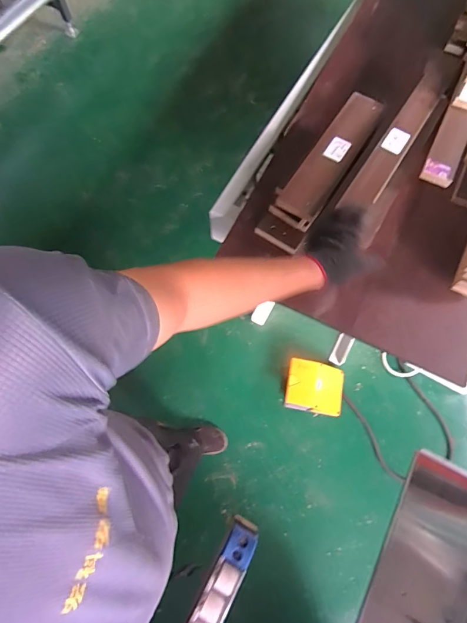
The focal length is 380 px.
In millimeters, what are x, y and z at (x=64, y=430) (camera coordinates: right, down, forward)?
(-96, 67, 213)

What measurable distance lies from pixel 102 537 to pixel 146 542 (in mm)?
125

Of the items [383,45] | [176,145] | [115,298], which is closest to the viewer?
[115,298]

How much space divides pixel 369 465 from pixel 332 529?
0.268 meters

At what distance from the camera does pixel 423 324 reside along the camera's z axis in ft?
2.696

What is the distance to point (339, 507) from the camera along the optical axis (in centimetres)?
139.1

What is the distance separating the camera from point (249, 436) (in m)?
1.468

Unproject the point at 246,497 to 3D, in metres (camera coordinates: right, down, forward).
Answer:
(0.050, 0.703, 1.417)

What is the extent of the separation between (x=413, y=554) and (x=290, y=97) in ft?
6.953

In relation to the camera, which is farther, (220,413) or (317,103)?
(220,413)

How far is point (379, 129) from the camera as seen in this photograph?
0.841 metres

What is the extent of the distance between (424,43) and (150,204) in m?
1.239

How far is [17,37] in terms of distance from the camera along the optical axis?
79.21 inches

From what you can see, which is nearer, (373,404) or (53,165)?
(373,404)

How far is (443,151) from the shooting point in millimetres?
847

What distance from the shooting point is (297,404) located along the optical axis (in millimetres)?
1439

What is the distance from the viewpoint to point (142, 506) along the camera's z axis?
0.392 metres

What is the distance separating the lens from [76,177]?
6.461 feet

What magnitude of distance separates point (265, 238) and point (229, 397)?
81.7 cm

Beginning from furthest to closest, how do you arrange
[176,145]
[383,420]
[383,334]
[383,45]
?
[176,145] > [383,420] > [383,45] > [383,334]

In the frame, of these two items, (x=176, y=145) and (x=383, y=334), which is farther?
(x=176, y=145)

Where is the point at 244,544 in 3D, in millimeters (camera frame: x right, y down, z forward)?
(16, 344, 554)

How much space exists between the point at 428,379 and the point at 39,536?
5.231 feet
